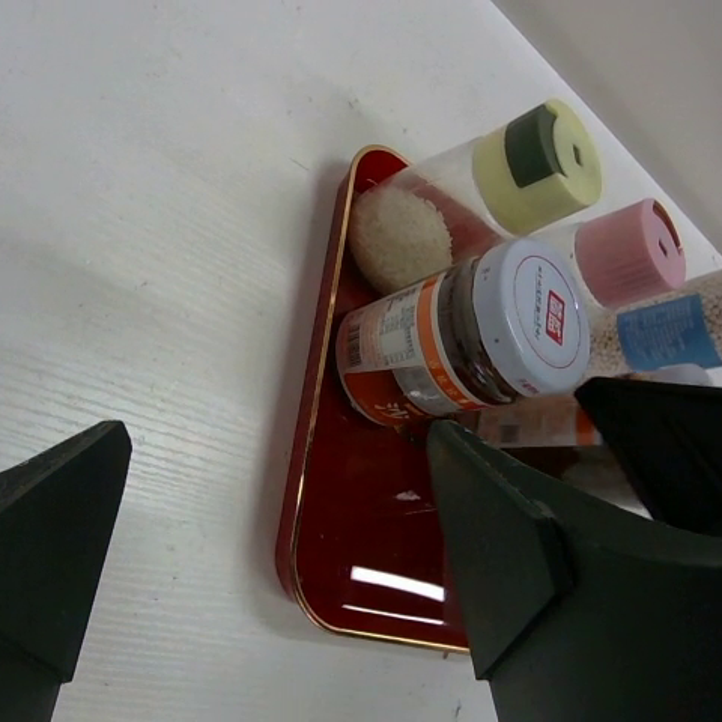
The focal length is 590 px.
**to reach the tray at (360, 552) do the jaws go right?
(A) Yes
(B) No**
A

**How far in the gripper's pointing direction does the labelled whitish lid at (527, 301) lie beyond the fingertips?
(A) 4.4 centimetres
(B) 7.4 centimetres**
B

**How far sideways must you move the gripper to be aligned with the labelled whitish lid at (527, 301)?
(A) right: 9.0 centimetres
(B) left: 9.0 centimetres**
A

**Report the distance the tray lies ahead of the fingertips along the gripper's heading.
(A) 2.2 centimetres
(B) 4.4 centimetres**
A

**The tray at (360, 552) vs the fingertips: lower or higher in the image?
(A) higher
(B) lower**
B

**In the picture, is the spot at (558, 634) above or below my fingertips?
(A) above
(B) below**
B

